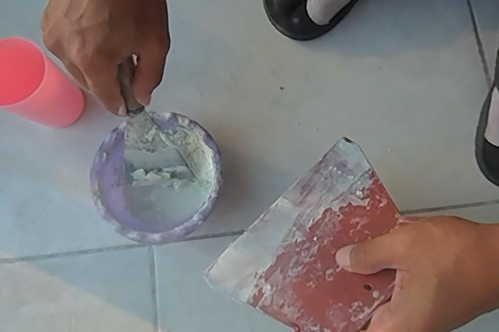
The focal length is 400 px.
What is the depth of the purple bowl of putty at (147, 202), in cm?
42.4
